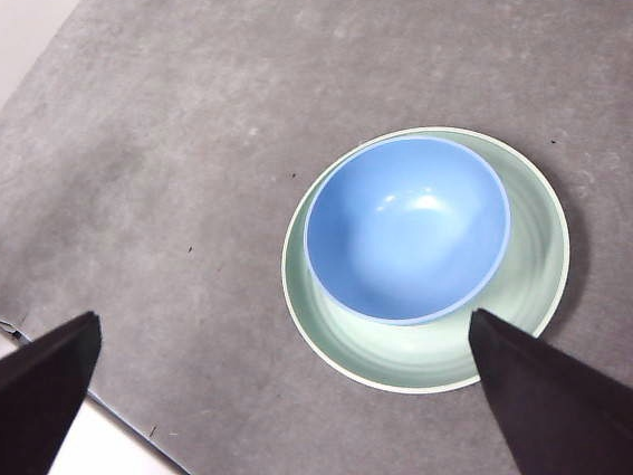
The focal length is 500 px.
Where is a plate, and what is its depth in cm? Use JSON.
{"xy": [538, 275], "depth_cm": 33.2}
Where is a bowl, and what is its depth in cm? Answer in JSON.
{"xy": [406, 227], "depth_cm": 38.8}
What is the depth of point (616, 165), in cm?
34.4
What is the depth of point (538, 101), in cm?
38.9
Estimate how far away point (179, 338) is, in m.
0.437
